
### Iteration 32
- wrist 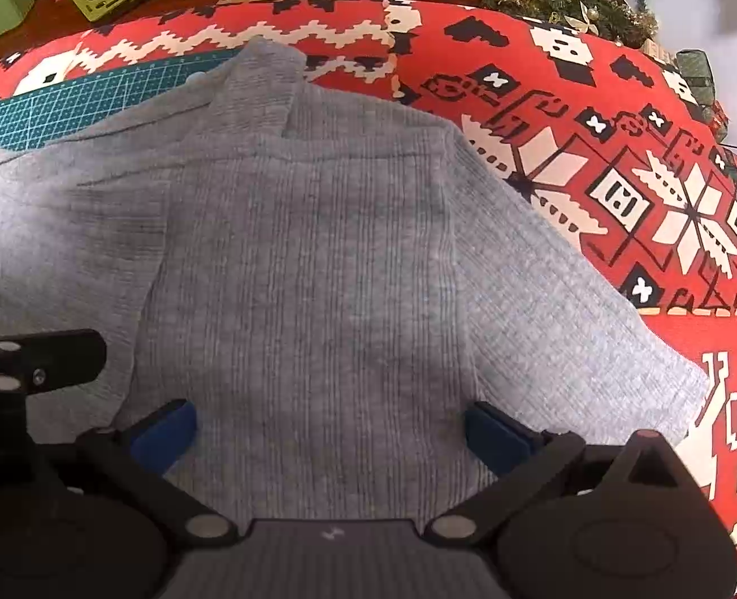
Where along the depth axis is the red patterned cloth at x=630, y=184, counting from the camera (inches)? 7.9
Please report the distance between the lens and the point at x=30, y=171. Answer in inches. 6.3
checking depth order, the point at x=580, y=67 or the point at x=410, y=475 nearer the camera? point at x=410, y=475
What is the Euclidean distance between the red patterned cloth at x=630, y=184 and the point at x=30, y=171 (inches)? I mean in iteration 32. 13.0
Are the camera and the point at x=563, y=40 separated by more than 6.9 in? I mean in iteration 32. yes

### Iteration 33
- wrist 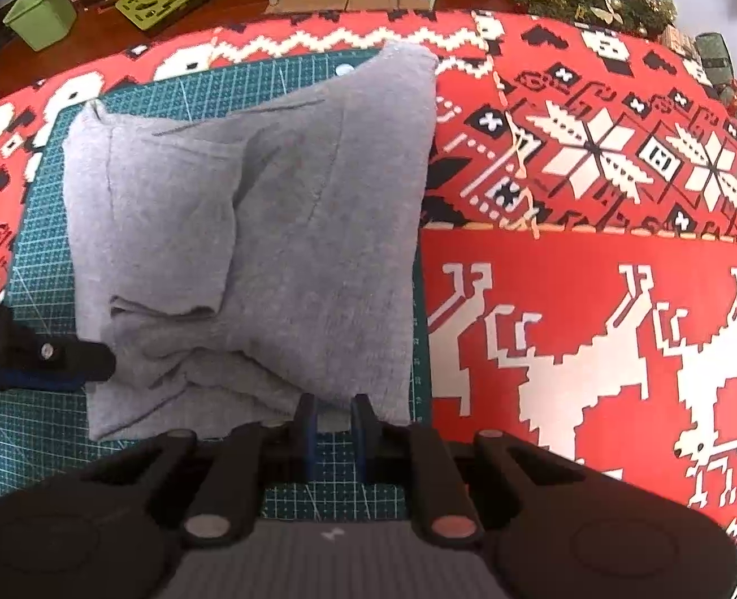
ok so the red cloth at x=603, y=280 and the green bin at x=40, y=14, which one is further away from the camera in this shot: green bin
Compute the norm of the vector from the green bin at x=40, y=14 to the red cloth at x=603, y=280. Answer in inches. 70.2
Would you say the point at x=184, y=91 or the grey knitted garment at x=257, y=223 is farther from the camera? point at x=184, y=91
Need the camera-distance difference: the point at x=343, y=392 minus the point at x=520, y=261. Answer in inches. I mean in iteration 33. -1.7

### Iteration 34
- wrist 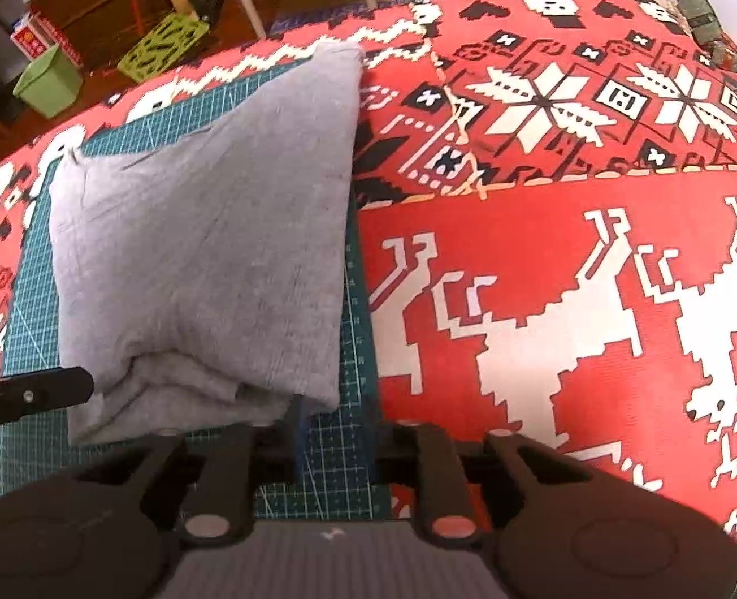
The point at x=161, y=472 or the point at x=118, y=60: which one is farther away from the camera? point at x=118, y=60
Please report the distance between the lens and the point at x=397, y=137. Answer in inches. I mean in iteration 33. 8.4
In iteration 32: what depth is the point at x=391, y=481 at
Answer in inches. 5.6
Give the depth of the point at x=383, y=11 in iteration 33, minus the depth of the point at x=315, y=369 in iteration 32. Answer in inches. 5.7
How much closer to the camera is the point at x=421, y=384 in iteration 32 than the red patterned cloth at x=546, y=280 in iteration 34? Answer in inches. 1.8
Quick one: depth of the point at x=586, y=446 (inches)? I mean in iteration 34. 6.5
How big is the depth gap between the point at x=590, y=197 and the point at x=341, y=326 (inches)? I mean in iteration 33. 1.9
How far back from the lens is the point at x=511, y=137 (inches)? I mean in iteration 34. 9.1
